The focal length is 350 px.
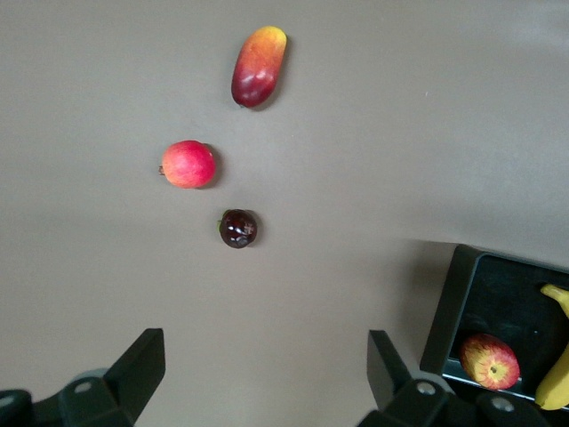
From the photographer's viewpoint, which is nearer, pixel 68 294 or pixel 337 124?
pixel 337 124

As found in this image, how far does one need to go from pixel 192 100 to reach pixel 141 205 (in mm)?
202

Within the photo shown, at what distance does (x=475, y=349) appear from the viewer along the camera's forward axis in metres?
0.50

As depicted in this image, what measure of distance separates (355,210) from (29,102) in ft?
1.98

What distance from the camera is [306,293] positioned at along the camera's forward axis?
1.901ft

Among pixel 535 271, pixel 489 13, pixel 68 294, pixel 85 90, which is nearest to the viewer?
pixel 489 13

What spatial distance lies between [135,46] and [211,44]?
0.431ft

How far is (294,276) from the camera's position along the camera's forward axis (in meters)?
0.58

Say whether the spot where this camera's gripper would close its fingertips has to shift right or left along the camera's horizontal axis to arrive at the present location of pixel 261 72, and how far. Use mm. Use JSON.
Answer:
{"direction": "left", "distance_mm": 26}

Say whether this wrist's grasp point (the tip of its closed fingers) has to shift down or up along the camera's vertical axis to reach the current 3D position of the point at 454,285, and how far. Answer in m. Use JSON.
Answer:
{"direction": "down", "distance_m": 0.037}

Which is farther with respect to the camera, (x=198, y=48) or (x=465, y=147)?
(x=198, y=48)

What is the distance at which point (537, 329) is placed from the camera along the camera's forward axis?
53.1 cm

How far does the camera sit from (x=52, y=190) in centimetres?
62.4

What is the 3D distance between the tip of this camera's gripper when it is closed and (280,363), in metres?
0.48

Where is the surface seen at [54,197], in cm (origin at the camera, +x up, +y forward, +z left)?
(3.7, 62.6, 42.6)

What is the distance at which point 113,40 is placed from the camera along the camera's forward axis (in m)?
0.57

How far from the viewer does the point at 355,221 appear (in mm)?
552

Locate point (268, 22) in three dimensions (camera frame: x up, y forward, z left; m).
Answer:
(0.303, 0.533, 0.030)

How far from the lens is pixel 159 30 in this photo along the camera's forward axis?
55.9 centimetres

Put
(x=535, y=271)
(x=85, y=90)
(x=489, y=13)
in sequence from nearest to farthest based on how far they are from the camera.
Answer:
(x=489, y=13)
(x=535, y=271)
(x=85, y=90)

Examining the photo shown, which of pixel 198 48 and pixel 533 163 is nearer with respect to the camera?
pixel 533 163

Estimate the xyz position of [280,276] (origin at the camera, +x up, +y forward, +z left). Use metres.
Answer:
(-0.099, 0.582, 0.012)

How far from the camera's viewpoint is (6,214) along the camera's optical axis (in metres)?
0.65

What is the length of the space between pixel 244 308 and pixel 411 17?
52.9cm

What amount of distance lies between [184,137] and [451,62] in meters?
0.43

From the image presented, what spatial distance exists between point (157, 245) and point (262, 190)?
0.21 metres

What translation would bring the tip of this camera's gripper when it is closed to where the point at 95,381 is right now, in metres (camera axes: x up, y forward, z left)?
(0.011, -0.057, 0.050)
